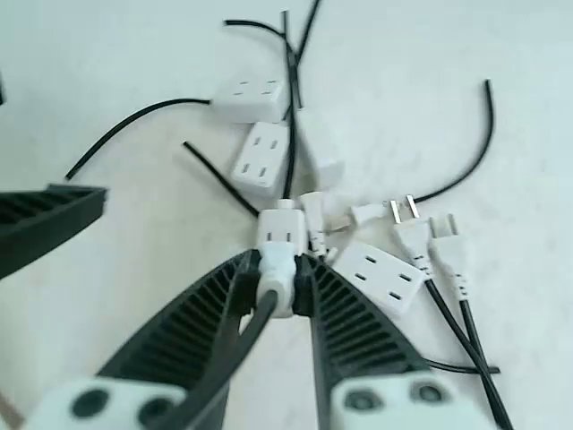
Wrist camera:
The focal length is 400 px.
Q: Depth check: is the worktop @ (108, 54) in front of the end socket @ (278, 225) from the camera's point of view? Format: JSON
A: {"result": false}
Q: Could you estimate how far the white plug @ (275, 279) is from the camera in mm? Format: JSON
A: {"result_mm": 118}
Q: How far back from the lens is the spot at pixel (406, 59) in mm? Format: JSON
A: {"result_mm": 309}
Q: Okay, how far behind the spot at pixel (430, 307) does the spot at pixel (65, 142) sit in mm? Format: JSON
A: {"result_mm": 64}
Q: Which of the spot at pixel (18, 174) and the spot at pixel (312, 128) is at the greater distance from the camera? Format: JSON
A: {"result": "spot at pixel (18, 174)"}
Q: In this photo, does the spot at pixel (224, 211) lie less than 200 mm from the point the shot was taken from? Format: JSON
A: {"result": false}
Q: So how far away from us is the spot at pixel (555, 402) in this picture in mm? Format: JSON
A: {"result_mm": 218}
